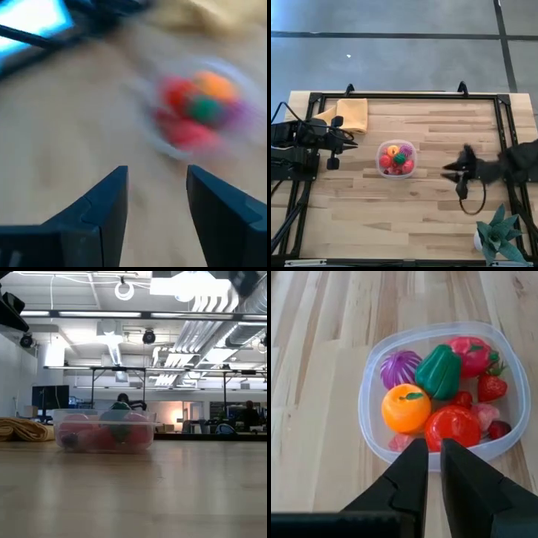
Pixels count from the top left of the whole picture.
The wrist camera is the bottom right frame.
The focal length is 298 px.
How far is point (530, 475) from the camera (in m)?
0.287
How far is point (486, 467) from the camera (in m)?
0.081
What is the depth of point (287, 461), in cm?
34.9
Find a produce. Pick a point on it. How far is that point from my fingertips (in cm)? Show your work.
Where the fingertips would meet: pixel (439, 454), depth ≈ 11.0 cm
Produce: pixel (441, 390), depth ≈ 30.3 cm
Forward = object depth − fingertip depth = 30.3 − 11.0 = 19.3 cm
Right of the fingertips ≈ 2.0 cm
Down from the fingertips ≈ -3.1 cm
Straight-line distance = √(forward² + right² + down²) = √(19.3² + 2.0² + (-3.1)²) = 19.6 cm
